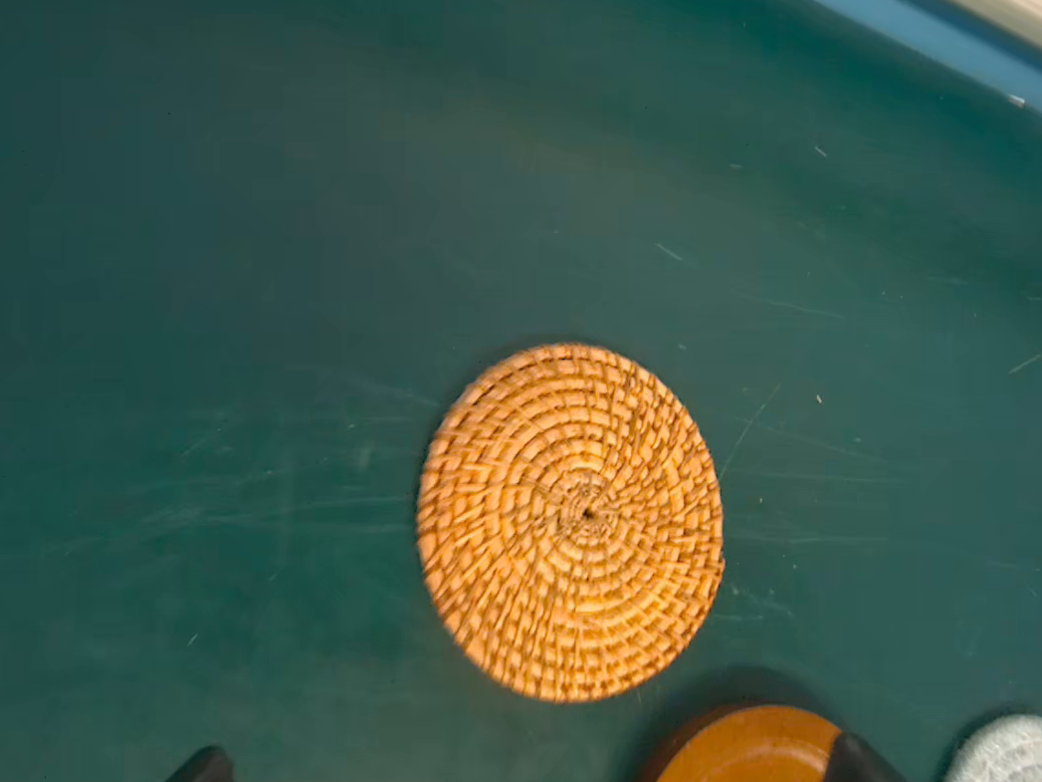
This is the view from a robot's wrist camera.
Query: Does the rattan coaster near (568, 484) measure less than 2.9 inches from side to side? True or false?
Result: false
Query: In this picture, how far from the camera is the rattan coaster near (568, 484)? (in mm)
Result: 218 millimeters
